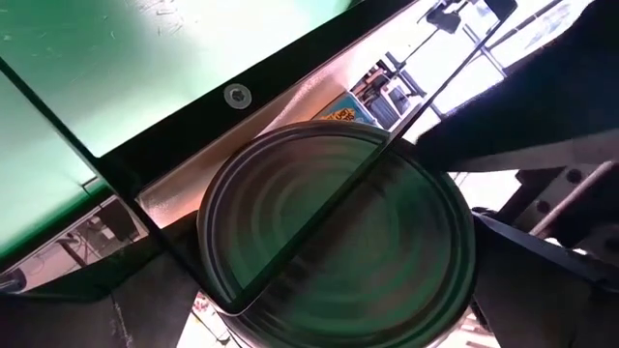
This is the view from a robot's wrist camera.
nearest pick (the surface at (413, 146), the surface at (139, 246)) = the surface at (139, 246)
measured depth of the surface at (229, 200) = 95 millimeters
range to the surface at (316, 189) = 98 millimeters
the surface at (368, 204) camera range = 95 millimeters
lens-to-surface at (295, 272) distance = 86 millimeters
